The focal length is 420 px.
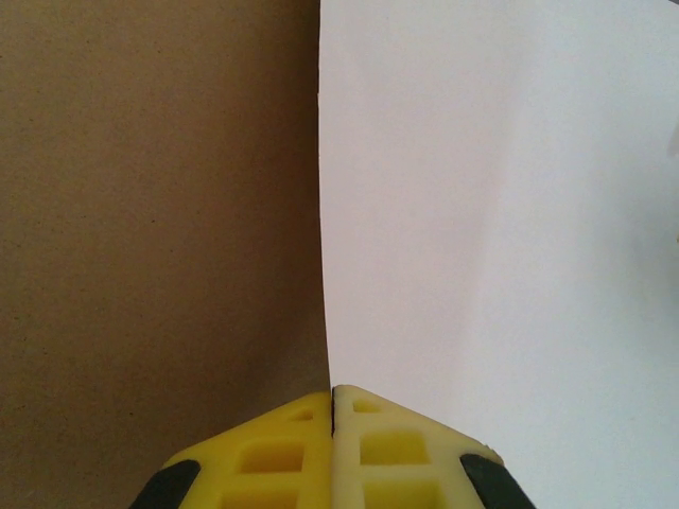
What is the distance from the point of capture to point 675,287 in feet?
0.966

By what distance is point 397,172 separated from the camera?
188 millimetres

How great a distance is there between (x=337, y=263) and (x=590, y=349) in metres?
0.177

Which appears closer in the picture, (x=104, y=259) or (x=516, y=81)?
(x=104, y=259)

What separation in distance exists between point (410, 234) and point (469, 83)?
3.69 inches

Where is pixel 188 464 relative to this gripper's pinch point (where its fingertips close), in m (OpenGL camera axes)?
(-0.023, 0.004, 0.032)

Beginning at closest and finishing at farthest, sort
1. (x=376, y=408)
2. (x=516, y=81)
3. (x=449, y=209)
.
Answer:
(x=376, y=408) → (x=449, y=209) → (x=516, y=81)

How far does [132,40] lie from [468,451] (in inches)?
5.92

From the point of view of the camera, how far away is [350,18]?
0.601 feet

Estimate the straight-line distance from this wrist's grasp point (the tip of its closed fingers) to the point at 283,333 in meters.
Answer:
0.064

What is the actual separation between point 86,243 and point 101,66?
5.6 cm

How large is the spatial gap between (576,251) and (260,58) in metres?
0.207

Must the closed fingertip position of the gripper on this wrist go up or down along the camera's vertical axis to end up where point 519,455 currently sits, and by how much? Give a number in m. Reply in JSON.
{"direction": "down", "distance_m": 0.067}

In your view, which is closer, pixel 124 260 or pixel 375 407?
pixel 375 407

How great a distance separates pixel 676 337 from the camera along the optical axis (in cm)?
29.0

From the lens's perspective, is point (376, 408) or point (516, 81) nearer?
point (376, 408)

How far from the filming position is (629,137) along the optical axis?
11.30 inches

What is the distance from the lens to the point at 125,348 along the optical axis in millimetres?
127

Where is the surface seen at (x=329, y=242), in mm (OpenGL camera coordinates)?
(-2, 5, -168)

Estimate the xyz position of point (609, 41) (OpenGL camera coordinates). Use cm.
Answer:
(19.4, 15.1, -29.2)

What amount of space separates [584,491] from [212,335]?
230 millimetres

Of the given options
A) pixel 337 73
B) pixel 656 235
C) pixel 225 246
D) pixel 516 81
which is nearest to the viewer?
pixel 225 246

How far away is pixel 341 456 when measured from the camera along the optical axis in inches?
2.47

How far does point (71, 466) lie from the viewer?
0.118 m

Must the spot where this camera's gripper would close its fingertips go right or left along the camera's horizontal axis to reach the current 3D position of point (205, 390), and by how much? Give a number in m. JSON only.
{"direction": "left", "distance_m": 0.044}

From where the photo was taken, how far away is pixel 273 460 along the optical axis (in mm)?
72

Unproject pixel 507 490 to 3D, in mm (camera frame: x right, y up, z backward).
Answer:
(23, -31, -54)
